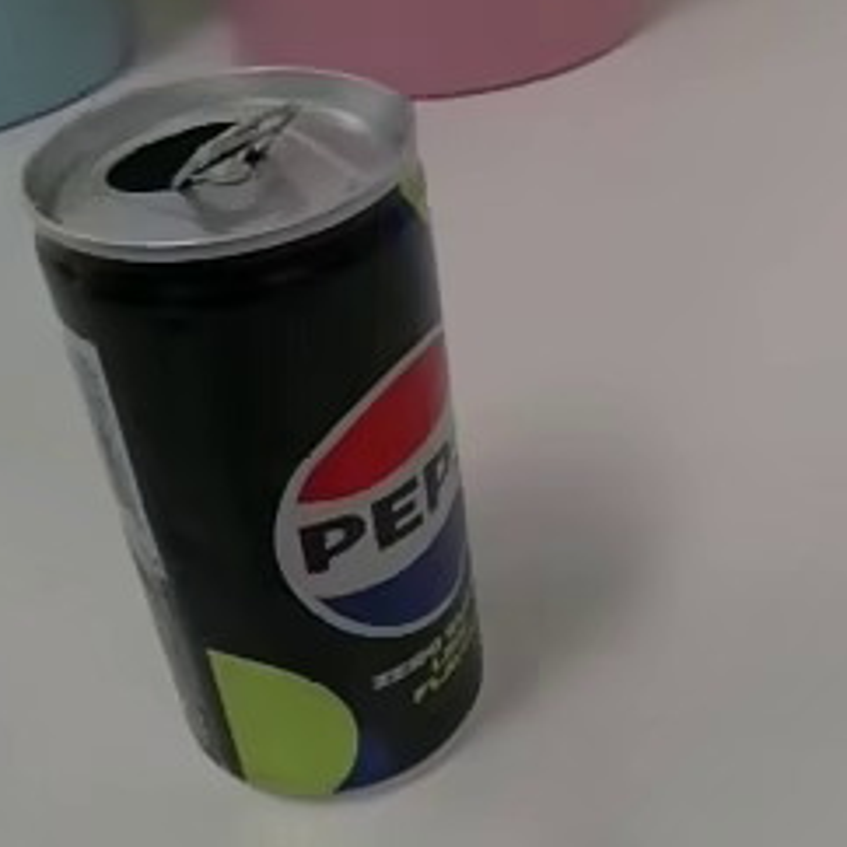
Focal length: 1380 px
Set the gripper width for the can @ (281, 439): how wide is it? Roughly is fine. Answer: 5 cm
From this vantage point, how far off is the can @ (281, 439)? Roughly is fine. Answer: 18 cm
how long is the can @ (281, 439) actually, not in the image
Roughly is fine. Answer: 11 cm
